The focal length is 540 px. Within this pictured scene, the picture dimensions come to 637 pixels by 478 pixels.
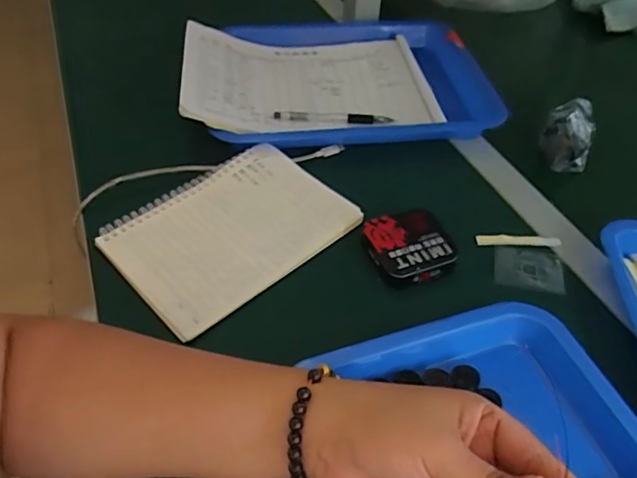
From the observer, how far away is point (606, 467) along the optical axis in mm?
369

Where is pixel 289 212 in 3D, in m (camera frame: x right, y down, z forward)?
(-0.027, -0.024, 0.502)

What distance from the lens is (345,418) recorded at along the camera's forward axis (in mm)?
273

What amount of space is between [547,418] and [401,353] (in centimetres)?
11.9

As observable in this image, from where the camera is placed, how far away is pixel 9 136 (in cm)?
166.9

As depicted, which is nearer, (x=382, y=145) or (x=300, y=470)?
(x=300, y=470)

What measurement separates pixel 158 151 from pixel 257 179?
115mm

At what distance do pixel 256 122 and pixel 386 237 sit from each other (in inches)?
8.13

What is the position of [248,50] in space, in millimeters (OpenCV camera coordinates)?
(-88, -237, 674)

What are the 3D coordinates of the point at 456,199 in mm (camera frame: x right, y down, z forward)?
(139, -40, 541)

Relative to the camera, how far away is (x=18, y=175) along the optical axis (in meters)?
1.67

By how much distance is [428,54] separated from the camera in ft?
2.32

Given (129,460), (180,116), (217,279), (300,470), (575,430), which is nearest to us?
(300,470)

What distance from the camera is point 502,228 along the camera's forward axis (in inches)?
20.12

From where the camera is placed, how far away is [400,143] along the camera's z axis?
0.58m

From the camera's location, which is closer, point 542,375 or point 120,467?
point 120,467

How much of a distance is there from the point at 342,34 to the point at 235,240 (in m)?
0.37

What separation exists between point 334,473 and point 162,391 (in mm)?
111

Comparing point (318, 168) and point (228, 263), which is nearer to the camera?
point (228, 263)

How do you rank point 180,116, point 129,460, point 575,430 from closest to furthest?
point 129,460 < point 575,430 < point 180,116

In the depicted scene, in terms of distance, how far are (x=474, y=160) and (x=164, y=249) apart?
32.8 centimetres

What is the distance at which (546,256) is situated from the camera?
0.49 metres

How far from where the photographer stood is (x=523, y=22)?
2.859 ft
